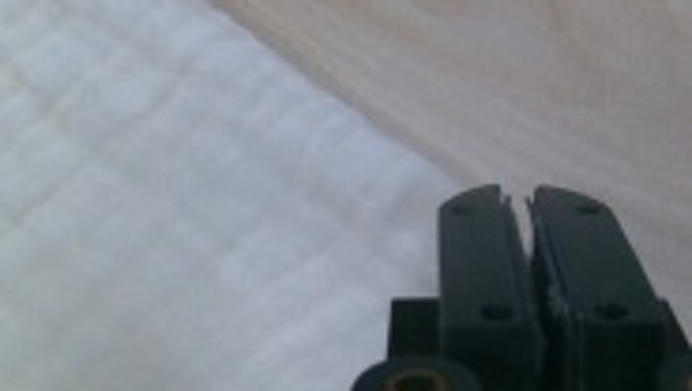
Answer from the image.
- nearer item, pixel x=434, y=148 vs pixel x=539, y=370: pixel x=539, y=370
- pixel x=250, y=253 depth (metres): 0.11
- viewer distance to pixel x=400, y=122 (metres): 0.13
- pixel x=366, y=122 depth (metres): 0.13
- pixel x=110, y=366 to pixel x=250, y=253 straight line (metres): 0.02
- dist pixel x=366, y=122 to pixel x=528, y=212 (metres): 0.04
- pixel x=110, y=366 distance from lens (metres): 0.10
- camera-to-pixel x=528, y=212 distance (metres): 0.10
